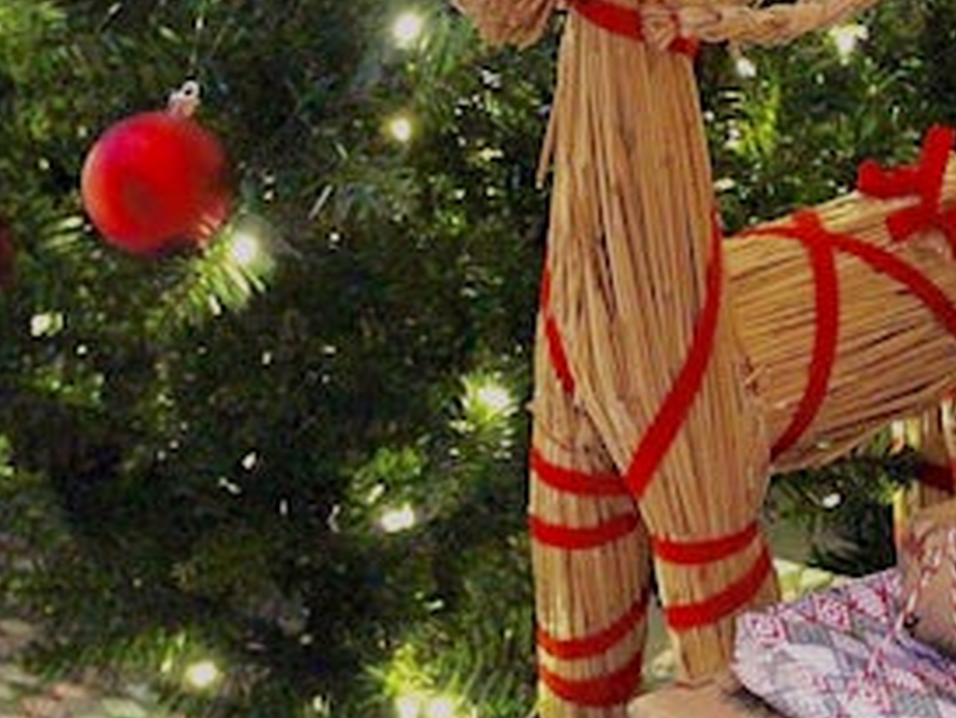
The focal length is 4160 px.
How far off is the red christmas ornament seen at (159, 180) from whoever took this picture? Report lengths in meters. The red christmas ornament seen at (159, 180) sits about 1.98 m away.
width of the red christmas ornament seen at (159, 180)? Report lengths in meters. I'd say 0.07 m.
